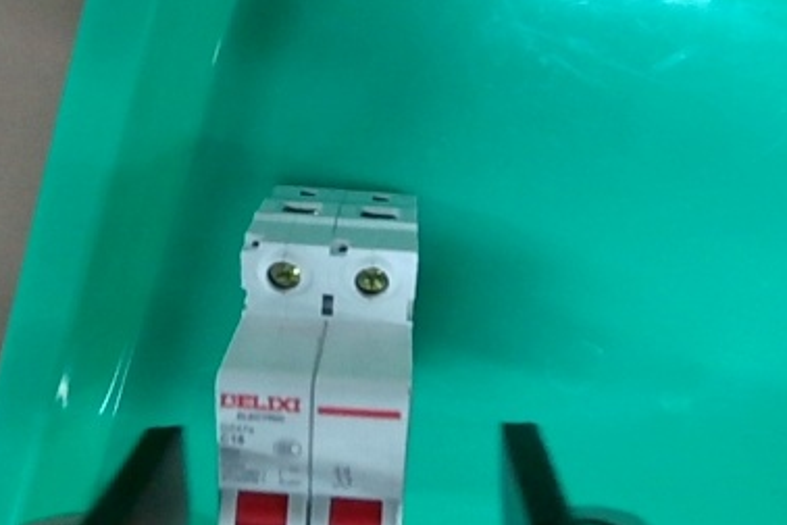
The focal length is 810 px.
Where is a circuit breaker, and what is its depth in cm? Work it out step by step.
Location: (321, 392)
Endpoints: (215, 390), (408, 402)
Span in the image = sqrt((408 - 215)**2 + (402 - 390)**2) = 193 px
True span ~ 3.4 cm
Depth = focal length * true span / span in the image = 810 * 3.4 / 193 = 14.3 cm
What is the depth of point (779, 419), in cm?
21.2
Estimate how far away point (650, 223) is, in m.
0.198
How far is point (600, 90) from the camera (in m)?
0.189
